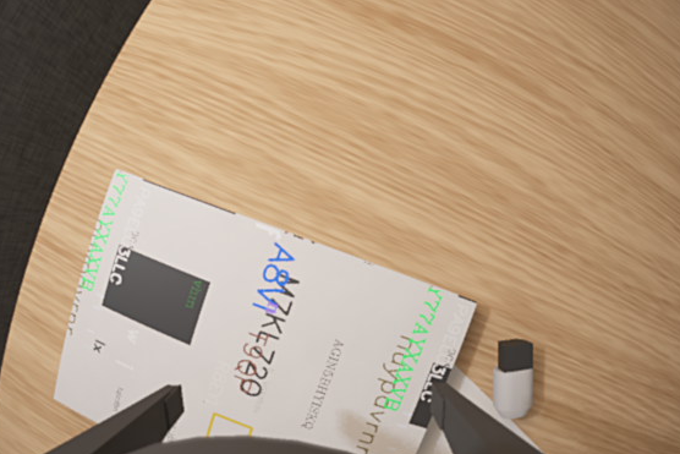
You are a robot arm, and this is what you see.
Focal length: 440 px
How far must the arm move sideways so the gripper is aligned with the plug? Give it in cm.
right by 9.8 centimetres
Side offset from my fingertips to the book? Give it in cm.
left by 2.8 centimetres
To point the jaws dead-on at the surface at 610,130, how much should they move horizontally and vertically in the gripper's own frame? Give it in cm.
right by 17.4 centimetres, up by 11.3 centimetres
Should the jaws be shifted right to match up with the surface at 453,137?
yes
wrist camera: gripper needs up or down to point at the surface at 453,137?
up
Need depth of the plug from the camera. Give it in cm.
around 20.0 centimetres
